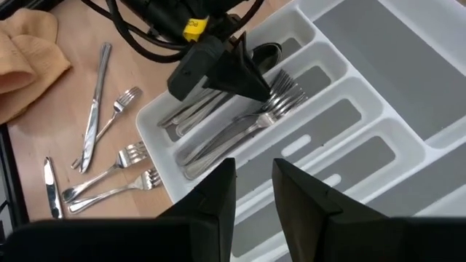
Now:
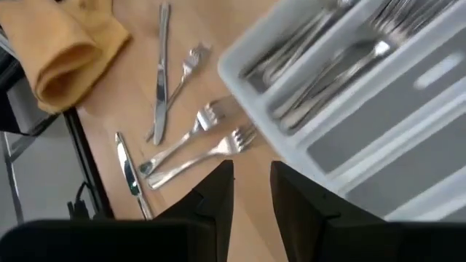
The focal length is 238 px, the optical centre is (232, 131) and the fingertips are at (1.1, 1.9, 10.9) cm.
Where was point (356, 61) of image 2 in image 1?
[243, 129]
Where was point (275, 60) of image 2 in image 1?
[186, 117]
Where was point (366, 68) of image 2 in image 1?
[250, 135]
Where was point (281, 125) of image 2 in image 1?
[185, 171]
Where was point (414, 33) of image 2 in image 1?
[282, 116]
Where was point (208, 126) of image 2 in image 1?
[128, 164]
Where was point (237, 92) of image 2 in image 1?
[149, 141]
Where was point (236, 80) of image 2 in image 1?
[152, 129]
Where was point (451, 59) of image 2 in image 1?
[304, 138]
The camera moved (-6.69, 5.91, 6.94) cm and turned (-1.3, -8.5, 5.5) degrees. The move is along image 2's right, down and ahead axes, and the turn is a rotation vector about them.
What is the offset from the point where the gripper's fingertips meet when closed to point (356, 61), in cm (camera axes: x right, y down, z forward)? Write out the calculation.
In image 1: (243, 129)
Lens distortion: small
With the camera's turn undone = (243, 129) rotated by (1.3, 8.5, -5.5) degrees = (278, 121)
Shift in x = 278 - 356 = -78 px
Pixels from centre = 278 - 232 = 46 px
Depth = (focal length × move right - pixels from centre × move ahead) / shift = (238 × (-6.69) - 46 × 6.94) / (-78) = (-1592.22 - 319.24) / (-78) = -1911.46 / (-78) = 24.5 cm
Right of the camera ≈ 12.9 cm
Down from the camera ≈ -7.3 cm
Offset = (right, down, depth) - fingertips = (12.9, -7.3, 24.5) - (1.1, 1.9, 10.9) = (11.8, -9.2, 13.6) cm
Would the fingertips close on that exact spot? no
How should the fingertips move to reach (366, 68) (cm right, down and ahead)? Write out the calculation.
In image 1: (250, 135)
Lens distortion: small
With the camera's turn undone = (250, 135) rotated by (1.3, 8.5, -5.5) degrees = (286, 126)
Shift in x = 286 - 366 = -80 px
Pixels from centre = 286 - 232 = 54 px
Depth = (focal length × move right - pixels from centre × move ahead) / shift = (238 × (-6.69) - 54 × 6.94) / (-80) = (-1592.22 - 374.76) / (-80) = -1966.98 / (-80) = 24.6 cm
Right of the camera = (x - centre x) × depth / focal length = (366 - 232) × 24.6 / 238 = 13.9 cm
Down from the camera = (y - centre y) × depth / focal length = (68 - 131) × 24.6 / 238 = -6.5 cm
Offset = (right, down, depth) - fingertips = (13.9, -6.5, 24.6) - (1.1, 1.9, 10.9) = (12.8, -8.4, 13.7) cm
Would the fingertips close on that exact spot? no
